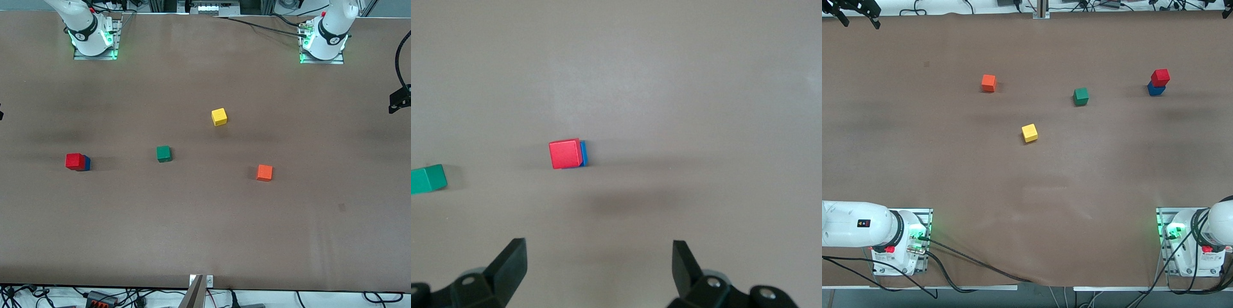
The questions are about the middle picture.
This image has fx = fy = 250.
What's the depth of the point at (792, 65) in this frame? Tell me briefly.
52.2 cm.
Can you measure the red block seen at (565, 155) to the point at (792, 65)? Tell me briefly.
About 50.7 cm.
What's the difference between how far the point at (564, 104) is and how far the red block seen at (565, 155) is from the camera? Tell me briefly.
Close to 8.1 cm.
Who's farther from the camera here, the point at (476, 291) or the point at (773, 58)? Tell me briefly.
Looks like the point at (773, 58).
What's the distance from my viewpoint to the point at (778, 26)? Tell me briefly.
51.1 cm or so.
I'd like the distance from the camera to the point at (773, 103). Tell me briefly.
53.3 cm.
